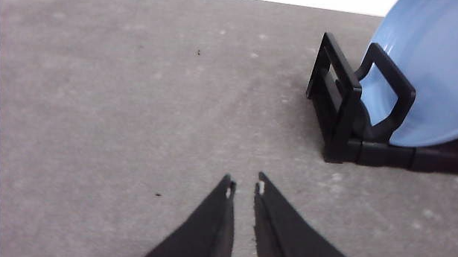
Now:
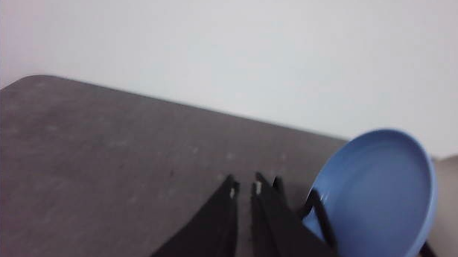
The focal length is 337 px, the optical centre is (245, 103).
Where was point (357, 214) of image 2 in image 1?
[432, 63]
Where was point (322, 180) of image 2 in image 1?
[381, 37]
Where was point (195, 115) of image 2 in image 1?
[218, 2]
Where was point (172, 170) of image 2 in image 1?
[199, 49]
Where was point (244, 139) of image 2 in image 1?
[277, 22]
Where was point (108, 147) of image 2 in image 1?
[123, 31]
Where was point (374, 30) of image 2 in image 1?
out of view
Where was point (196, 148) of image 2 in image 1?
[223, 30]
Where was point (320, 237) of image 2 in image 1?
[384, 97]
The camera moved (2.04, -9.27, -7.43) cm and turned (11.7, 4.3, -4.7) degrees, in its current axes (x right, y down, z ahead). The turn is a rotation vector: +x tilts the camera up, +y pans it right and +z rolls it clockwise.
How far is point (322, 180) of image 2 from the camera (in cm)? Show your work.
Same point in image 1: (381, 37)
Lens distortion: small
Without the rotation = (381, 37) rotated by (-11.7, -4.3, 4.7) degrees = (352, 117)
Shift in y = 117 - 180 = -63 px
Pixels from centre = 117 - 103 = 14 px
Depth = (focal length · move down - pixels from centre · move ahead) / shift = (337 · (-9.27) - 14 · (-7.43)) / (-63) = (-3123.99 - (-104.02)) / (-63) = -3019.97 / (-63) = 47.9 cm
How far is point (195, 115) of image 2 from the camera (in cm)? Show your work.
Same point in image 1: (218, 2)
Lens distortion: small
Without the rotation = (218, 2) rotated by (-11.7, -4.3, 4.7) degrees = (199, 70)
Shift in y = 70 - 115 = -45 px
Pixels from centre = 70 - 103 = -33 px
Depth = (focal length · move down - pixels from centre · move ahead) / shift = (337 · (-9.27) - (-33) · (-7.43)) / (-45) = (-3123.99 - 245.19) / (-45) = -3369.18 / (-45) = 74.9 cm
